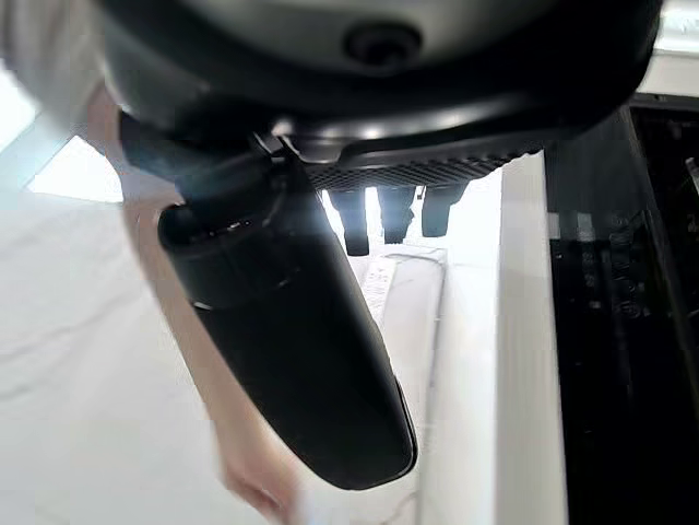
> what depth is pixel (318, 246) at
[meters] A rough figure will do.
Approximately 0.07 meters
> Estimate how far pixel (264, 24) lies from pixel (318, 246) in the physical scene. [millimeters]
Approximately 38 millimeters
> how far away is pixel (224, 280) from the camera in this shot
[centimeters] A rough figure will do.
Approximately 6 centimeters
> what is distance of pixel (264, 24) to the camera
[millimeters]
Approximately 47 millimeters
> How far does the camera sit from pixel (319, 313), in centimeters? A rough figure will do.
Approximately 8 centimeters
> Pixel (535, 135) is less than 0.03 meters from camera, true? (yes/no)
No
